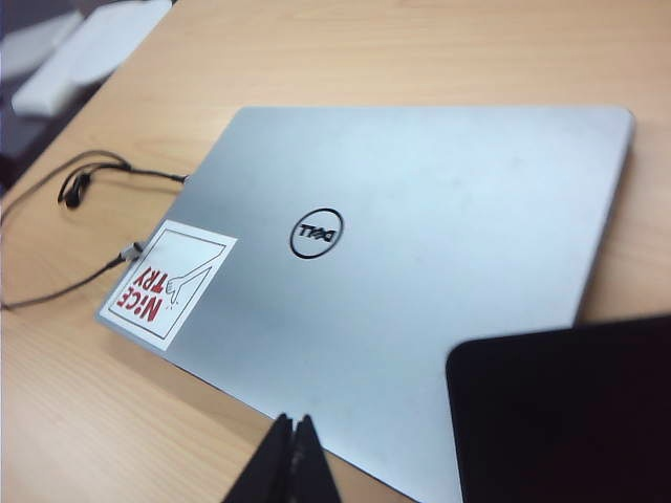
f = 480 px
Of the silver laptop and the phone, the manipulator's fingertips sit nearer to the phone.
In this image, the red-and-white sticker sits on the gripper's left.
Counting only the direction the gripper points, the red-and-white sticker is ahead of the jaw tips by 209 mm.
